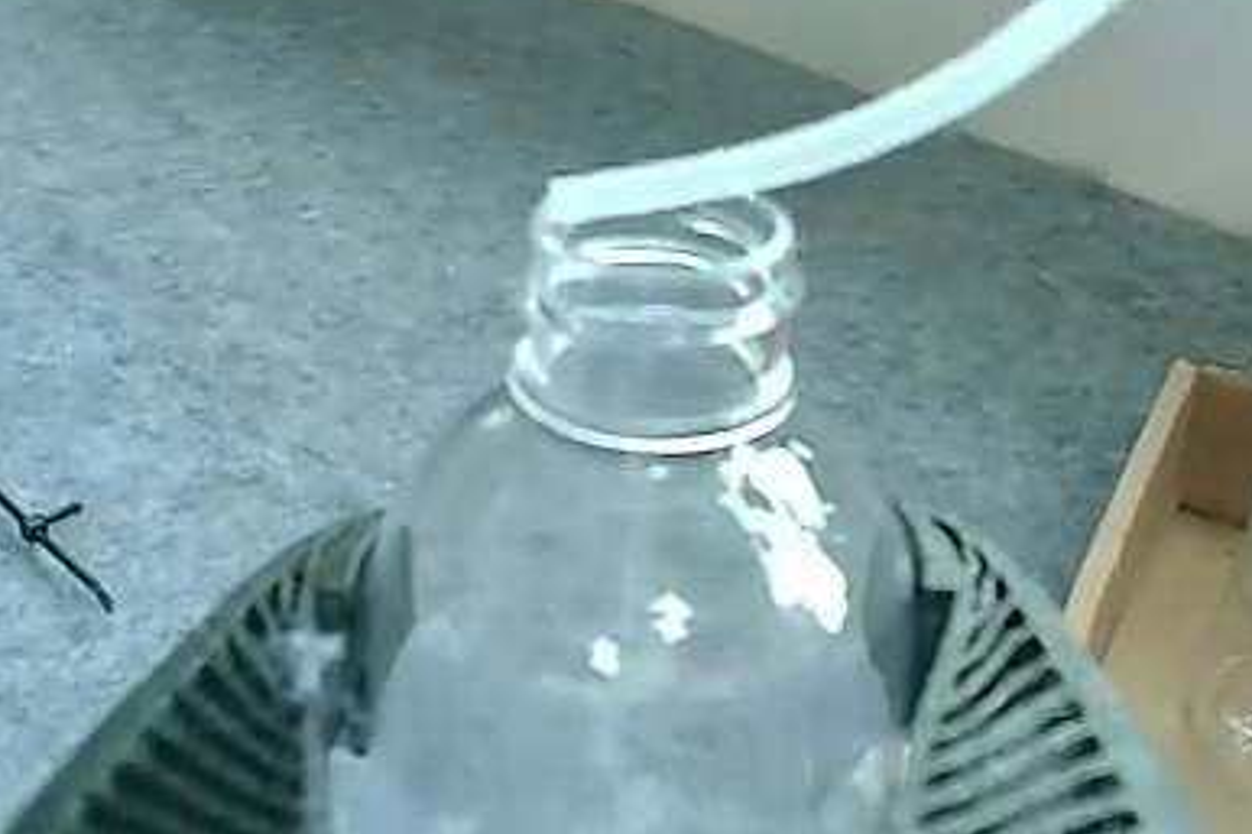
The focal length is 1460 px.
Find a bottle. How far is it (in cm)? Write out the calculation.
Position in the image: (614, 799)
Opposite edges: (368, 623), (909, 623)
Size in pixels = 909 - 368 = 541 px
Physical size ≈ 4.1 cm
Distance = focal length × physical size / size in pixels = 1460 × 4.1 / 541 = 11.1 cm
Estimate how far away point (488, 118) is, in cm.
53.0
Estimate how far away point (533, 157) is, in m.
0.506
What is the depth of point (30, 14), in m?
0.587
